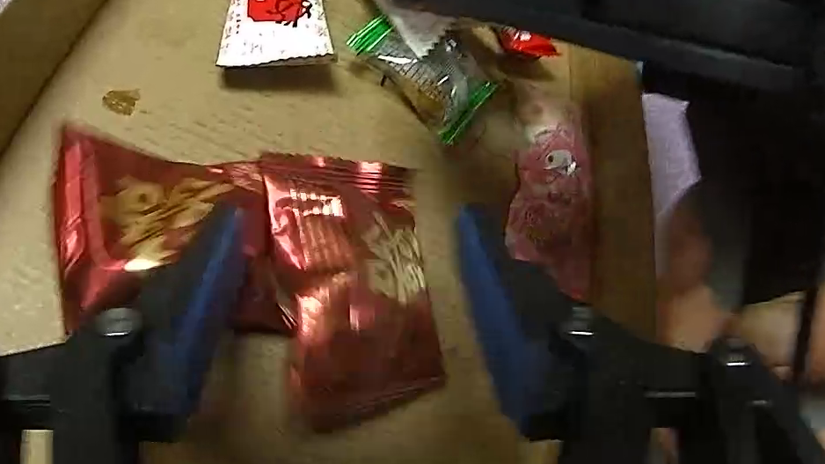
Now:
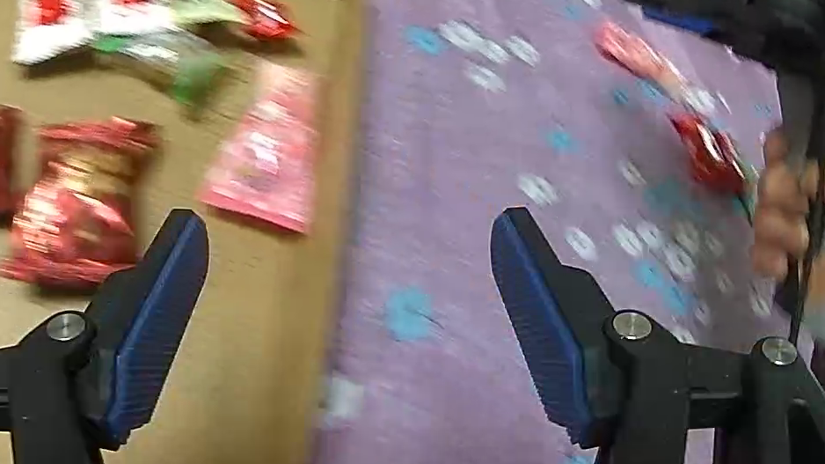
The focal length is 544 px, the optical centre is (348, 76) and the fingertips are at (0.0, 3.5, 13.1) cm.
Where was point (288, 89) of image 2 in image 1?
[571, 131]
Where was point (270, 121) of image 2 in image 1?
[563, 175]
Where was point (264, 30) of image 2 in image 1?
[514, 43]
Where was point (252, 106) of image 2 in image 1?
[534, 149]
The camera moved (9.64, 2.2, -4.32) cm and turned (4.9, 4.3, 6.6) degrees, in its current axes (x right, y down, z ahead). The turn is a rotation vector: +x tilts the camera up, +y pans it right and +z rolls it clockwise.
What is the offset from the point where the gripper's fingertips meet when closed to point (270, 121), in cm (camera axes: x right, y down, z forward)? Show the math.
Same point in image 1: (563, 175)
Lens distortion: small
Corrected for the turn = (563, 175) rotated by (-4.9, -4.3, -6.6) degrees = (533, 197)
Disparity in x = 533 - 270 = 263 px
Pixels from centre = 533 - 348 = 185 px
Depth = (focal length · move right - pixels from centre · move ahead) / disparity = (544 · 9.64 - 185 · (-4.32)) / 263 = (5244.16 - (-799.2)) / 263 = 6043.36 / 263 = 23.0 cm
Right of the camera = (x - centre x) · depth / focal length = (270 - 348) · 23.0 / 544 = -3.3 cm
Down from the camera = (y - centre y) · depth / focal length = (121 - 76) · 23.0 / 544 = 1.9 cm
From the fingertips = (right, down, depth) - fingertips = (-3.3, 1.9, 23.0) - (0.0, 3.5, 13.1) = (-3.3, -1.6, 9.9) cm
Would closing now pinch that exact spot? no
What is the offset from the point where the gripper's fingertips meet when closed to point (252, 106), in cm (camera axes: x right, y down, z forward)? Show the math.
Same point in image 1: (534, 149)
Lens distortion: small
Corrected for the turn = (534, 149) rotated by (-4.9, -4.3, -6.6) degrees = (501, 175)
Disparity in x = 501 - 252 = 249 px
Pixels from centre = 501 - 348 = 153 px
Depth = (focal length · move right - pixels from centre · move ahead) / disparity = (544 · 9.64 - 153 · (-4.32)) / 249 = (5244.16 - (-660.96)) / 249 = 5905.12 / 249 = 23.7 cm
Right of the camera = (x - centre x) · depth / focal length = (252 - 348) · 23.7 / 544 = -4.2 cm
Down from the camera = (y - centre y) · depth / focal length = (106 - 76) · 23.7 / 544 = 1.3 cm
From the fingertips = (right, down, depth) - fingertips = (-4.2, 1.3, 23.7) - (0.0, 3.5, 13.1) = (-4.2, -2.2, 10.6) cm
Would closing now pinch that exact spot? no
